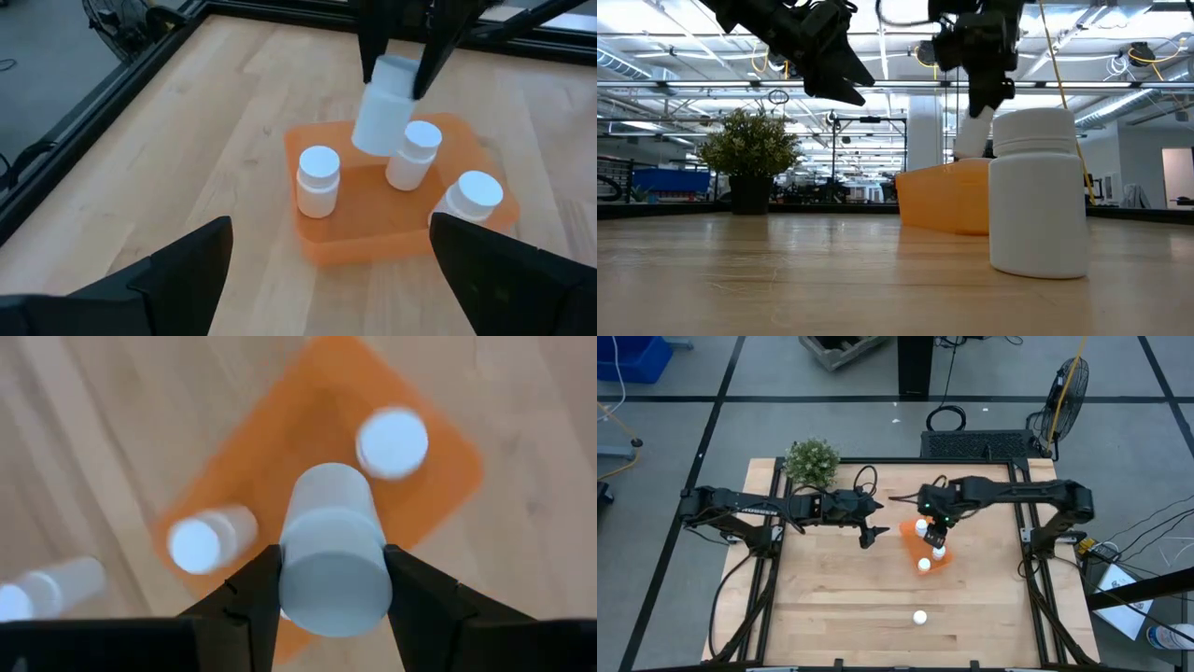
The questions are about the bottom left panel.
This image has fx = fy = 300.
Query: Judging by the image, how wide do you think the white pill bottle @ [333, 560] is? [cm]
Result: Close to 3.2 centimeters.
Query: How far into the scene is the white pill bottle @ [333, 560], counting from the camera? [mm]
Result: Estimated at 90 millimeters.
